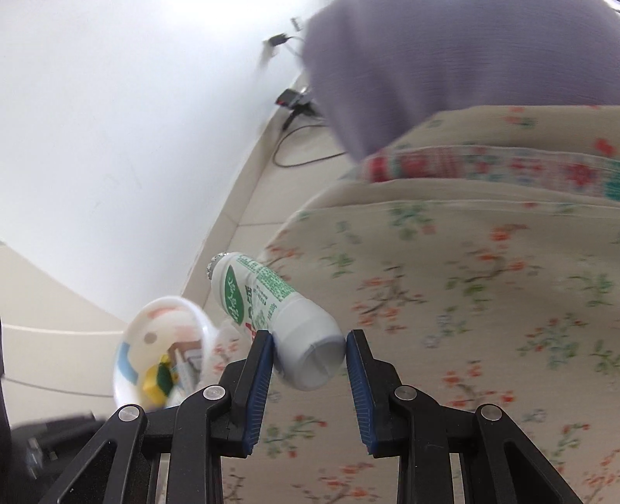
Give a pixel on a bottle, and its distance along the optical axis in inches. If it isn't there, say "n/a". column 267, row 310, 4.8 inches
